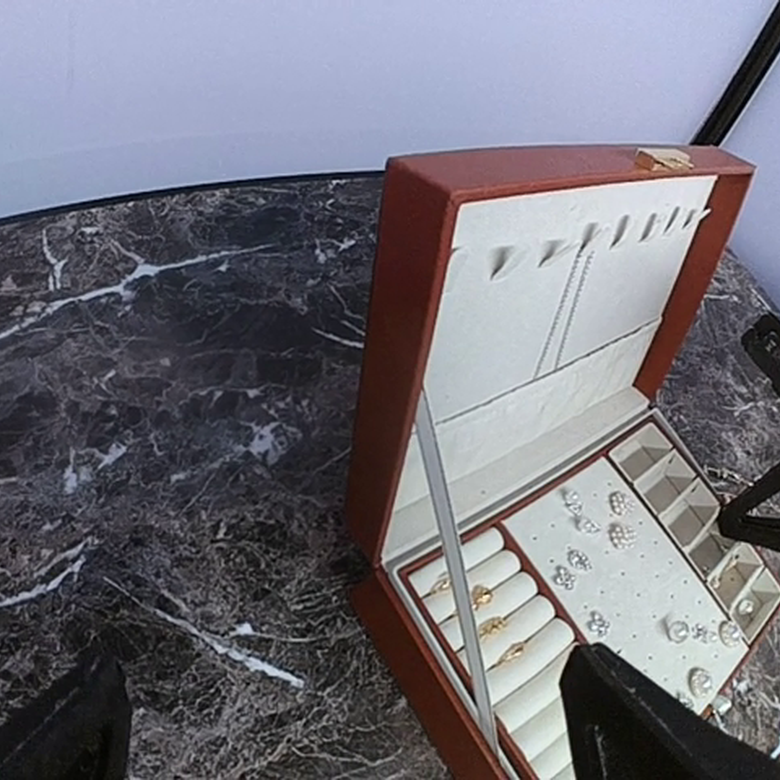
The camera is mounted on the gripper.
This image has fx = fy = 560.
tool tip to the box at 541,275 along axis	5.7 in
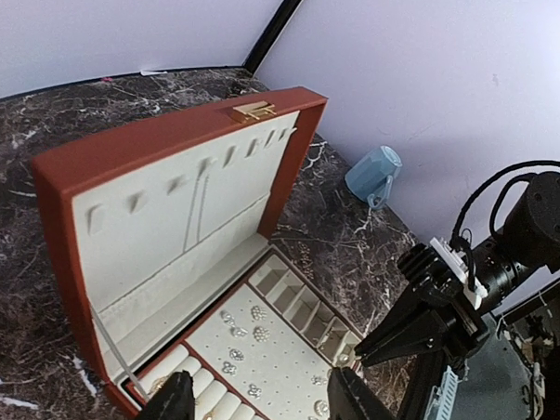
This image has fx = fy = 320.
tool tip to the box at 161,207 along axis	3.9 in
